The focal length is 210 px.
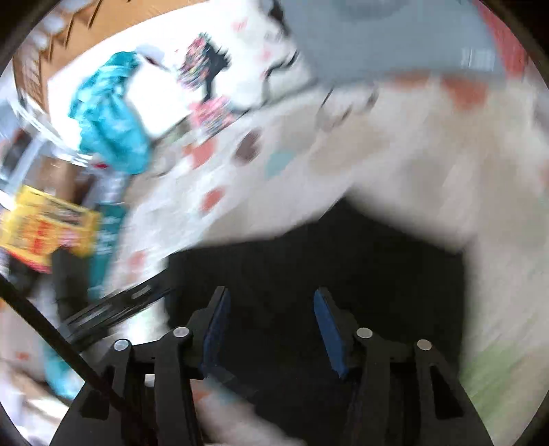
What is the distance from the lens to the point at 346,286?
0.164 meters

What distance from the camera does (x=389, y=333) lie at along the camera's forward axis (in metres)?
0.125

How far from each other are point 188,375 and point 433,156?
26.6 cm

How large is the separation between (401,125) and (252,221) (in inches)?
9.47

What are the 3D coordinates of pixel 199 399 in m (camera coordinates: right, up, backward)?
(-0.097, -0.219, -0.208)

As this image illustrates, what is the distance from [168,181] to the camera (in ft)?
1.642

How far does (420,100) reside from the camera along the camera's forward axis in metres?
0.193

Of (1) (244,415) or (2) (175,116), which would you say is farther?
(2) (175,116)

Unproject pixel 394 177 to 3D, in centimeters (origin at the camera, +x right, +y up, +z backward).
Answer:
(12.7, 6.1, -18.5)

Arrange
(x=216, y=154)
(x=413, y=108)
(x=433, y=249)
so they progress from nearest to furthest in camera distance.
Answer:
(x=433, y=249) → (x=413, y=108) → (x=216, y=154)

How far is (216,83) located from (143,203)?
0.361 metres

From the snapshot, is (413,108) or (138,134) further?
(138,134)

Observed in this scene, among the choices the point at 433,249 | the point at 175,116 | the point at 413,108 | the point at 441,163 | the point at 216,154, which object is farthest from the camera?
the point at 175,116

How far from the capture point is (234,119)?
0.429 meters

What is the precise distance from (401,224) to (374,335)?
128 mm

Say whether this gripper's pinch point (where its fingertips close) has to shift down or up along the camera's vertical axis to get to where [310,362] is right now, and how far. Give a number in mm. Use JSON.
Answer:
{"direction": "down", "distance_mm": 71}

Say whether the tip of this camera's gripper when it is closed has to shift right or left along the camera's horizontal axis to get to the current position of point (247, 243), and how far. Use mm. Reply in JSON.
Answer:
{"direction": "left", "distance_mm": 29}

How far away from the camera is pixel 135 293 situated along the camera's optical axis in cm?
16.0

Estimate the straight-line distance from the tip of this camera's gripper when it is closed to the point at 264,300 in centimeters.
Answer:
7.7

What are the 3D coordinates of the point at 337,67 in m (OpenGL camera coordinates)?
(0.113, 0.291, -0.263)

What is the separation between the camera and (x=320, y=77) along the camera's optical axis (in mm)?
292

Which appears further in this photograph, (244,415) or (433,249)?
(244,415)

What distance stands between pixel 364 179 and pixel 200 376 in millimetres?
223

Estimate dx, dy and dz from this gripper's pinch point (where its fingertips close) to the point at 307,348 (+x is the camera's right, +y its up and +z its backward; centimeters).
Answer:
(3.0, -5.9, -3.2)

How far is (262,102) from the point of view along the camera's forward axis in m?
0.382

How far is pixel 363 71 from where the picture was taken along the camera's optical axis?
24.6 cm

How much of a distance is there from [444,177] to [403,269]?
10.9 cm
